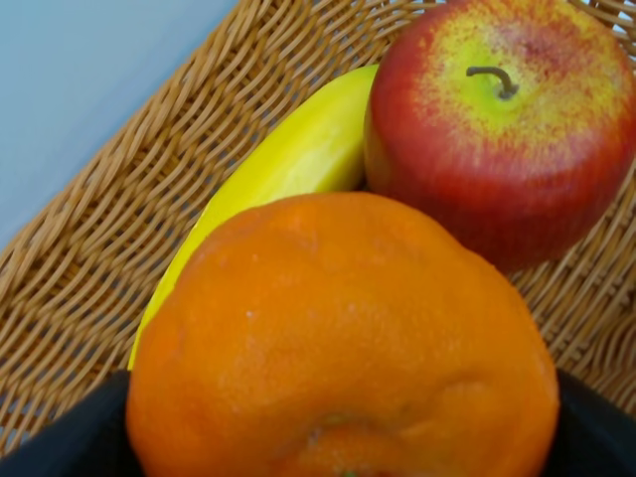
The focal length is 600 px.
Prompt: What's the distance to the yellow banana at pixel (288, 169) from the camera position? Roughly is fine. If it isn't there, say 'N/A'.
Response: 185 mm.

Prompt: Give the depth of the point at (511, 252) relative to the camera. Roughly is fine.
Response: 159 mm.

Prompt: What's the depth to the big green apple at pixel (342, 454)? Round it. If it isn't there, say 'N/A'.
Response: N/A

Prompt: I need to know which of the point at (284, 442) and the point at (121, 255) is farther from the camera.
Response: The point at (121, 255).

